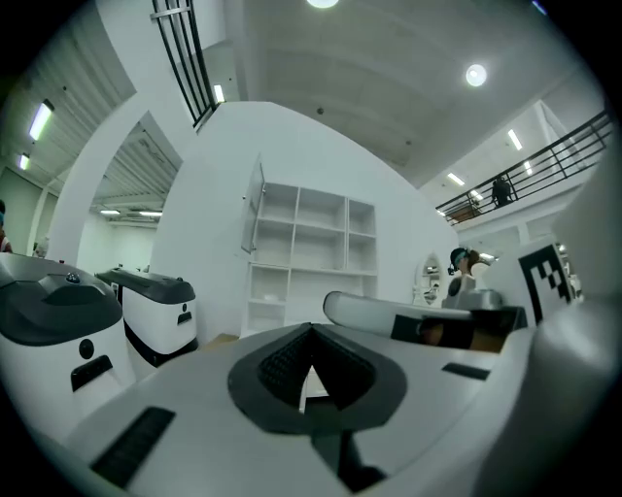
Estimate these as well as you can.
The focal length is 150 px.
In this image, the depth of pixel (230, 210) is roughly 1.2 meters.
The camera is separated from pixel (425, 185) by 4.2 meters.
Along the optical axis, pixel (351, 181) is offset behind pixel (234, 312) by 0.4 meters.
